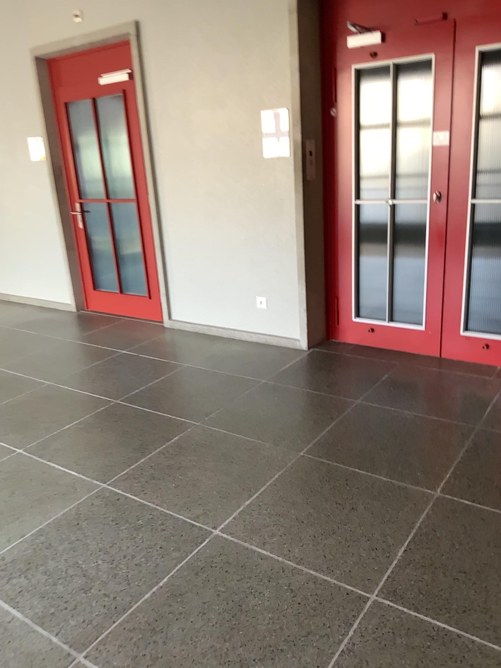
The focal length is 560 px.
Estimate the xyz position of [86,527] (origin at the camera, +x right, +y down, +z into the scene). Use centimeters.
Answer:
(-69, 82, 233)

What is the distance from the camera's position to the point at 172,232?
470 cm

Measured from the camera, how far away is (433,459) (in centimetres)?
264

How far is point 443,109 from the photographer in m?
3.42

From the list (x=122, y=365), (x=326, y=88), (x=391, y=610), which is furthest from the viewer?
(x=122, y=365)

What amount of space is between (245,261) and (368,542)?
265 centimetres

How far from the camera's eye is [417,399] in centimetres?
326

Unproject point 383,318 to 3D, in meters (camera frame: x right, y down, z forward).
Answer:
(0.97, -0.10, 4.11)

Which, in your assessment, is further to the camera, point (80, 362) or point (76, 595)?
point (80, 362)

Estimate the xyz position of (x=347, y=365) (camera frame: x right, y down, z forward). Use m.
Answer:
(0.66, 0.23, 3.86)

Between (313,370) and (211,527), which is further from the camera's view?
(313,370)

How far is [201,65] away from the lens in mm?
4062

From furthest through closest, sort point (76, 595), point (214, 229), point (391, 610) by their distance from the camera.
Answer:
point (214, 229)
point (76, 595)
point (391, 610)

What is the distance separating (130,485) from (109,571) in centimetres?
56

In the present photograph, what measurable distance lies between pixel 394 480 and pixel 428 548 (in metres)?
0.46

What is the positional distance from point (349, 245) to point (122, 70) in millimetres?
2403

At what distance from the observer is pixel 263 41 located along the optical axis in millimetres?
3734

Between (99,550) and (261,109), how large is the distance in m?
3.02

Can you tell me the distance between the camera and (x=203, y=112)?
4.16m

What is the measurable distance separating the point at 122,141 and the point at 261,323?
2.01 meters

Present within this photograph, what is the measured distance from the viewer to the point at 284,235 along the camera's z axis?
407 cm

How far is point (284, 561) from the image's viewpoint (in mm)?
2057

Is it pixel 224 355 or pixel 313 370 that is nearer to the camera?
pixel 313 370
